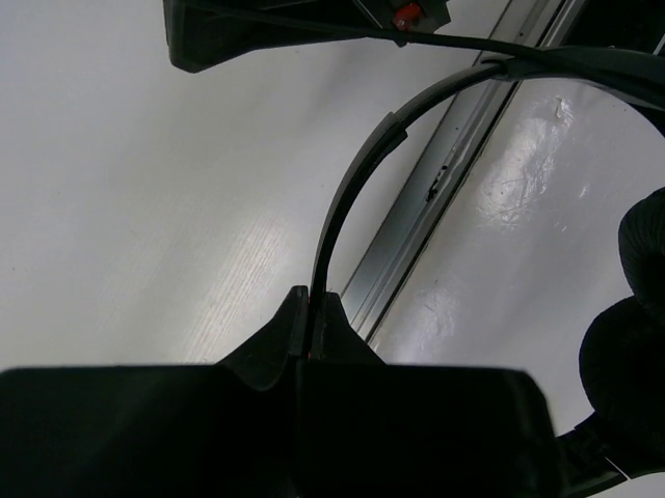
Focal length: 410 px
Measured from the camera, the black on-ear headphones at pixel (348, 187) are 0.114 m away.
The white table at pixel (125, 208) lies at a distance from the black on-ear headphones at pixel (348, 187) of about 0.302 m.
Seen from the camera, the white table at pixel (125, 208) lies at a depth of 0.352 m.
The image puts the point at (469, 326) at a depth of 0.357 m.
